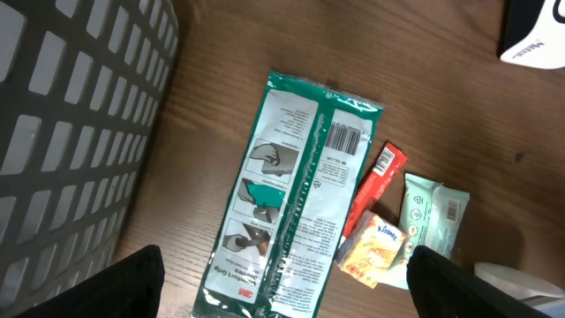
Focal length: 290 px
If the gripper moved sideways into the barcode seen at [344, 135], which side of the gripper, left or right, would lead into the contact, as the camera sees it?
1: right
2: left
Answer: 1
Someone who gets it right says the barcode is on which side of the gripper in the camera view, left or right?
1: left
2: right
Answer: 2
